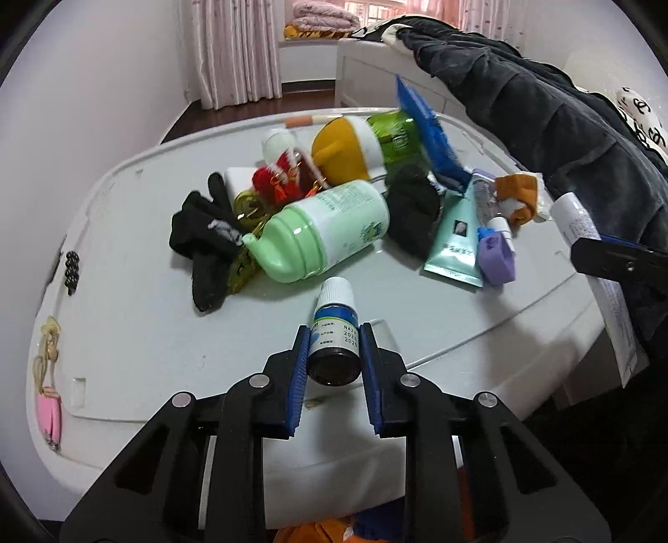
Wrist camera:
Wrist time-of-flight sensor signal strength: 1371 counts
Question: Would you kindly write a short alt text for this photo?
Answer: A gripper holds a small bottle in front of a white surface cluttered with assorted household items.

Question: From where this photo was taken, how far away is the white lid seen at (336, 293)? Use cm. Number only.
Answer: 13.4

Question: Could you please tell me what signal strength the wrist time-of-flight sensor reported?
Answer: 1371 counts

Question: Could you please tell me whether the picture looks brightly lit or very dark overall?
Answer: Brightly lit

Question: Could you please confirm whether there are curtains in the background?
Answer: Yes, there are.

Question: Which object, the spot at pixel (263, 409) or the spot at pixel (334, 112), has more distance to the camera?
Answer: spot at pixel (334, 112)

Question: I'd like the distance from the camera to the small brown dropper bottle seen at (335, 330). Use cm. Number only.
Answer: 10.7

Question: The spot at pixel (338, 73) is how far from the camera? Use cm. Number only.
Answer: 108.0

